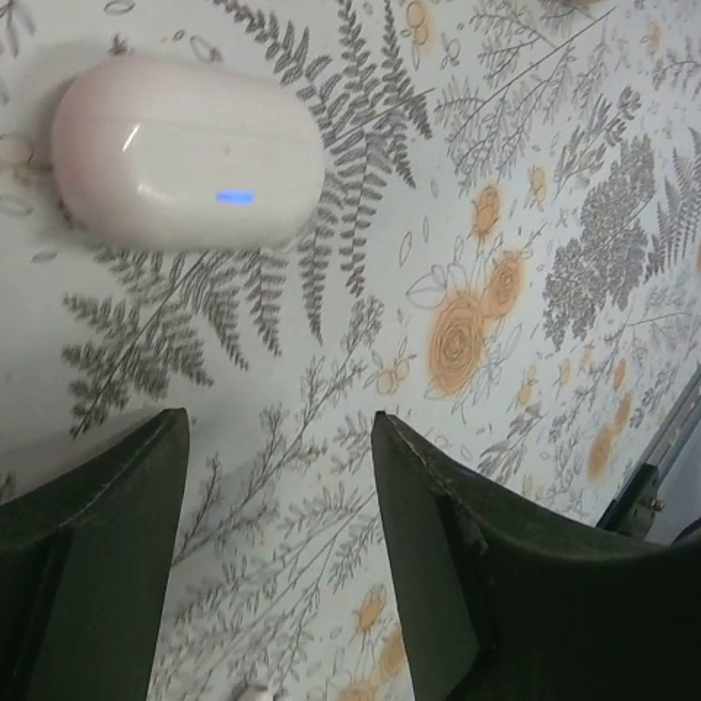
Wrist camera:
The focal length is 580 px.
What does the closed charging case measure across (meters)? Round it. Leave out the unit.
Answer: 0.04
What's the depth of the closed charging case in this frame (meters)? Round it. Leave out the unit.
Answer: 0.12
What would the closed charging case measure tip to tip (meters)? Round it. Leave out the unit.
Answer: 0.06
